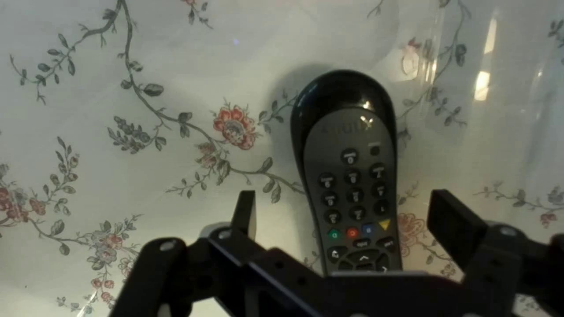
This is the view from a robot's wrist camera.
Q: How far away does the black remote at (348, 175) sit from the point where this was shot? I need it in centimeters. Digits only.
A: 15.5
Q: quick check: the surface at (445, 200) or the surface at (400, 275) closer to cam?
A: surface at (400, 275)
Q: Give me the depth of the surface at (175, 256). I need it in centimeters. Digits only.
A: 10.0
